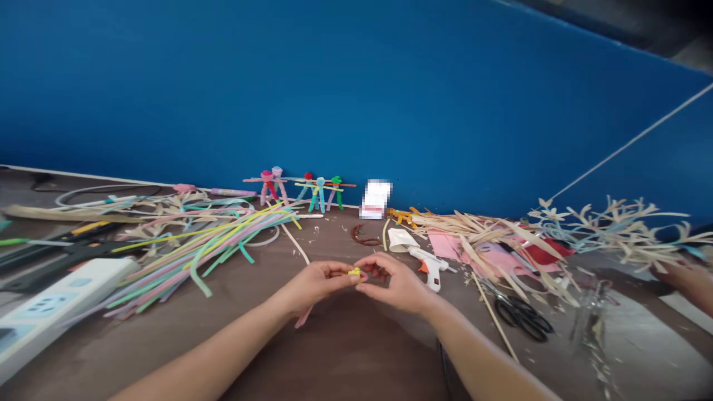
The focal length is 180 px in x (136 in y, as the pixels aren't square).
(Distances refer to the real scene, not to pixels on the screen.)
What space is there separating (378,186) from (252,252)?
1.176 feet

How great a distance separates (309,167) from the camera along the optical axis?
4.947 feet

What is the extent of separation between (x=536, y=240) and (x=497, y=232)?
0.089 meters

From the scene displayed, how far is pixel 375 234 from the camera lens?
486mm

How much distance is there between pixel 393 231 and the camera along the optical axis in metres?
0.468

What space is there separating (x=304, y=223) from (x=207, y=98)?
180.1cm

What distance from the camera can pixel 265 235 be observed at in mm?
415

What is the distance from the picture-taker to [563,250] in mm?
461

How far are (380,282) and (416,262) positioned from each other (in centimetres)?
16.0

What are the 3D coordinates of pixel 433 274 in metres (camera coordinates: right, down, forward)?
(0.149, 0.219, 0.391)

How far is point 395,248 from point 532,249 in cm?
44.1

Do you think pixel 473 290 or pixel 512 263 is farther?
pixel 512 263

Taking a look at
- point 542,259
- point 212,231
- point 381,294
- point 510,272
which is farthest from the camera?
point 542,259

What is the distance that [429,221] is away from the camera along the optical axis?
1.841ft

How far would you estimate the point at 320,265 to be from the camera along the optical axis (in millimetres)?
271

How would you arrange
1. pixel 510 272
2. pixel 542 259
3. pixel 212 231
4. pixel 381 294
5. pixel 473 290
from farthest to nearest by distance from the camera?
pixel 542 259
pixel 510 272
pixel 473 290
pixel 212 231
pixel 381 294

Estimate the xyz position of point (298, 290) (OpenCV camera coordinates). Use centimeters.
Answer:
(-8.6, 15.9, 23.1)

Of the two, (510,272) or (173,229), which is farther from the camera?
(510,272)

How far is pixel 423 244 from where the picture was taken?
49.3cm

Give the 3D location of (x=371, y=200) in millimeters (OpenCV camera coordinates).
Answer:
(19, 7, 509)

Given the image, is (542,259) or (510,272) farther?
(542,259)

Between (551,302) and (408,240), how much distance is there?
0.362m

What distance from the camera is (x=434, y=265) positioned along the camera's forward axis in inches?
16.15
